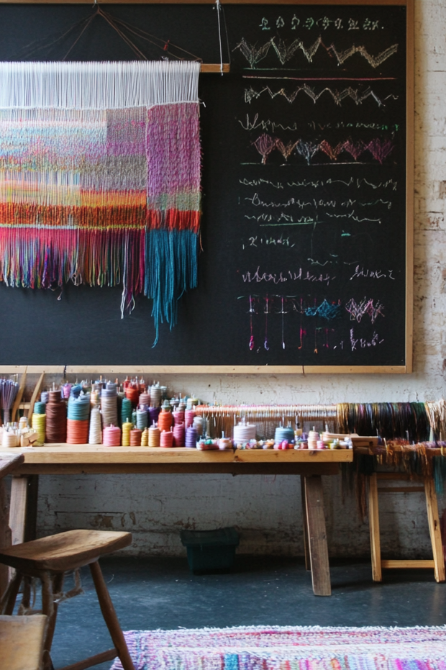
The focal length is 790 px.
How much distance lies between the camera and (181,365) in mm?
4552

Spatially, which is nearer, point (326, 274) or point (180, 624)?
point (180, 624)

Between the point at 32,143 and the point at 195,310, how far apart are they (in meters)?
1.32

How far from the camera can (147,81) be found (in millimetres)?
4407

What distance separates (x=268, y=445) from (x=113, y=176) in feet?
5.64

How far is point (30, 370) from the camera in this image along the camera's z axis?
4534 millimetres

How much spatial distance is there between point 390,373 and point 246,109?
5.69 feet

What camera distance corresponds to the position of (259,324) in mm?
4562

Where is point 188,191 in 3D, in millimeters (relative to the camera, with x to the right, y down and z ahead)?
(-198, -818, 4458)

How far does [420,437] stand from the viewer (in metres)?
4.49

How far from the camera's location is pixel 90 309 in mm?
4538

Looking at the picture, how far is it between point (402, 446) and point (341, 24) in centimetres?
241

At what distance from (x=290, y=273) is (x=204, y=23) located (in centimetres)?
152

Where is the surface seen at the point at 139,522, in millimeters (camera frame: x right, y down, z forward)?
(-483, 1088, 4617)

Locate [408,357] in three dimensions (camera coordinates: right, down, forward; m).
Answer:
(1.06, 0.13, 4.56)

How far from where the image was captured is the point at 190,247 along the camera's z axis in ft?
14.7

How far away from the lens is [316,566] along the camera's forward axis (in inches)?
158

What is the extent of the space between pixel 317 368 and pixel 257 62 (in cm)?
179

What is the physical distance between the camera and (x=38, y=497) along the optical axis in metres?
4.59

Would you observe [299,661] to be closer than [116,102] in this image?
Yes
